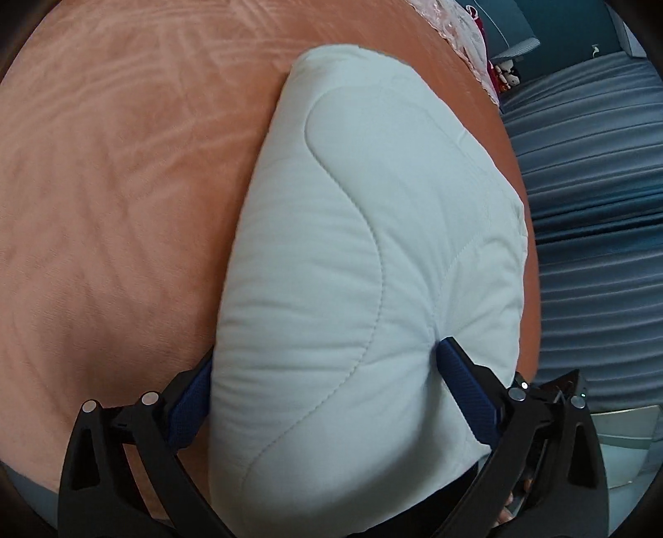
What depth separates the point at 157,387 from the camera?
3.61 inches

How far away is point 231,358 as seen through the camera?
0.087 metres

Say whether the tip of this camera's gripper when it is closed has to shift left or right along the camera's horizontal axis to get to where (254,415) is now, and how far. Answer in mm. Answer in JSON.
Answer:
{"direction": "left", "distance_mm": 27}

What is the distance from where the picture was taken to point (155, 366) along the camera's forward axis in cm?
9.2

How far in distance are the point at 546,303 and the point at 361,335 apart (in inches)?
64.58

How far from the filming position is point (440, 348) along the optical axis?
0.372 ft

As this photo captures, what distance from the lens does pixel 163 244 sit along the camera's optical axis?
10.3 centimetres

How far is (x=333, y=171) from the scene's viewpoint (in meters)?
0.104

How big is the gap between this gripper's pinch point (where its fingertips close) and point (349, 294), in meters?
0.044

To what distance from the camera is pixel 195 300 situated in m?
0.109

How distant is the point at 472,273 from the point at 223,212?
5.79 inches

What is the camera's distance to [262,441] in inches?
2.99

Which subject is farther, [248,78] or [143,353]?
[248,78]

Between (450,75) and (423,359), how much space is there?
2.509 ft

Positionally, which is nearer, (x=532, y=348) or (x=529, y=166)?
(x=532, y=348)

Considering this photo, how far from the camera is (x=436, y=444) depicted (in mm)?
101

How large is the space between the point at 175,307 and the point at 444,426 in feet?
0.480

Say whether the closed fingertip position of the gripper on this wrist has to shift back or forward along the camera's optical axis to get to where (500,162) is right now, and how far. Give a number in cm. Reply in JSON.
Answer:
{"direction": "forward", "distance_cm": 46.6}

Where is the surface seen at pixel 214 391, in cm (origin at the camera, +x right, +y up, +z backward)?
(-4.8, -5.0, -8.8)

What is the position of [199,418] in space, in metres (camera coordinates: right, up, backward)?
(-0.052, -0.058, -0.078)

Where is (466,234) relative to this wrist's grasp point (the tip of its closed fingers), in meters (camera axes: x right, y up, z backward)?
(0.083, 0.056, -0.009)

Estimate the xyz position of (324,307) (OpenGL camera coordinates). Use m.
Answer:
(-0.002, -0.014, -0.091)

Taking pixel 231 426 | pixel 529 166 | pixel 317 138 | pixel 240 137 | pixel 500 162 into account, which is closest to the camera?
pixel 231 426

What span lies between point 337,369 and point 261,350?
2.8 centimetres

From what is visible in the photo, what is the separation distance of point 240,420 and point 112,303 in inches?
3.02

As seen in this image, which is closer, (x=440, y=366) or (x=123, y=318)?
(x=123, y=318)

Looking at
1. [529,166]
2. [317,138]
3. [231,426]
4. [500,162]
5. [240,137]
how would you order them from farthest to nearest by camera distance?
1. [529,166]
2. [500,162]
3. [240,137]
4. [317,138]
5. [231,426]
